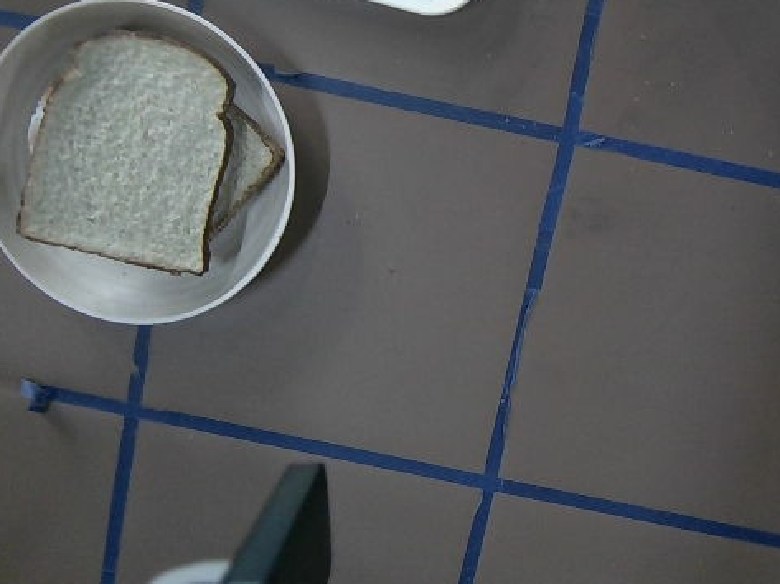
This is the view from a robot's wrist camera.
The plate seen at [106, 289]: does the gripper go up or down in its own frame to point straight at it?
down
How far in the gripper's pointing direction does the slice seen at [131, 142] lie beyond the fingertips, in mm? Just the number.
295
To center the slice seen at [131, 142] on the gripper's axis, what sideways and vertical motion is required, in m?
left 0.23 / up 0.06
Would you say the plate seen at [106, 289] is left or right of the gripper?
left
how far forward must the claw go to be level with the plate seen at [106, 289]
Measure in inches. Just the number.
13
